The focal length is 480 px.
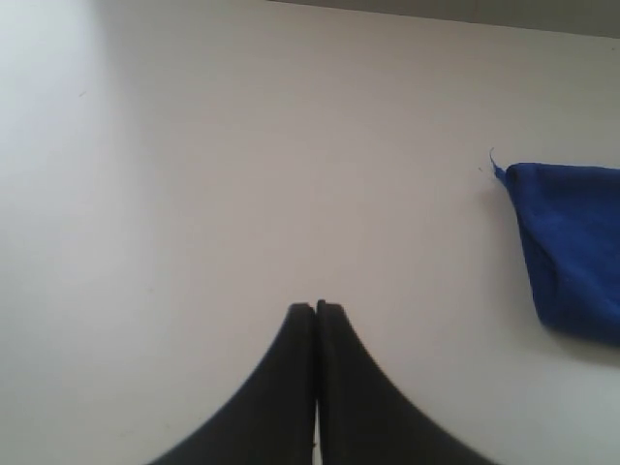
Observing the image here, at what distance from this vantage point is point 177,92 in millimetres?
460

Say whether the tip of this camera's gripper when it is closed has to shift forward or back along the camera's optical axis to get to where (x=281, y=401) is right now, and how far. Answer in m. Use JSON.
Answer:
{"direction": "back", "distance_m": 0.045}

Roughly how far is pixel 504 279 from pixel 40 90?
1.386 feet

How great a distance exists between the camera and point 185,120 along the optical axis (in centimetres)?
42.4

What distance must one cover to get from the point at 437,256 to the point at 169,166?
214 millimetres

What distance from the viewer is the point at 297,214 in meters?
0.346

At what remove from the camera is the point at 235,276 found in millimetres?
299

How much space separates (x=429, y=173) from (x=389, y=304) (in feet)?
0.482

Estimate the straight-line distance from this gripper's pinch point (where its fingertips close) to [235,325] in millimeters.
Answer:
162

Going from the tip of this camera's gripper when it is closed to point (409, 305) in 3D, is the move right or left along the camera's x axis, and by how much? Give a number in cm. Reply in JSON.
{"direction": "right", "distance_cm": 6.1}

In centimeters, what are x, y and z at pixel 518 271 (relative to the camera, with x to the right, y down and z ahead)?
(14.3, 4.1, 32.5)

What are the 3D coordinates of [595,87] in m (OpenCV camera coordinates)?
(0.327, -0.140, 0.549)

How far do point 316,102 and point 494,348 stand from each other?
0.286m

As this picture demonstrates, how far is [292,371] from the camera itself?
0.276 feet

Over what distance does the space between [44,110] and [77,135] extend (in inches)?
2.01

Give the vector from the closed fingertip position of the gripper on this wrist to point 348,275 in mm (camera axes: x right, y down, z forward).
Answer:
(24, 10, 188)

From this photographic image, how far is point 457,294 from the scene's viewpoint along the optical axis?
305 millimetres

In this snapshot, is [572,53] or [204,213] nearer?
[204,213]

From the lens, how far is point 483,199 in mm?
380

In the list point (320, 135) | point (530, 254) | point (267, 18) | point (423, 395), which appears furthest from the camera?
point (267, 18)

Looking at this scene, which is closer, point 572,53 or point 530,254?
point 530,254

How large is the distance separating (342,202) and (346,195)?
10 mm

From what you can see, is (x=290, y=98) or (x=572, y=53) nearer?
(x=290, y=98)

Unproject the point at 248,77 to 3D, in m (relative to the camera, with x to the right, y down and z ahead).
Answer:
(-0.062, -0.139, 0.496)

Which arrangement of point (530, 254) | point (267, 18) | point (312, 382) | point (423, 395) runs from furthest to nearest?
point (267, 18) > point (530, 254) > point (423, 395) > point (312, 382)

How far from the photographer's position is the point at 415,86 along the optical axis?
1.686 ft

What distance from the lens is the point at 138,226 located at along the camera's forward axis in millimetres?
324
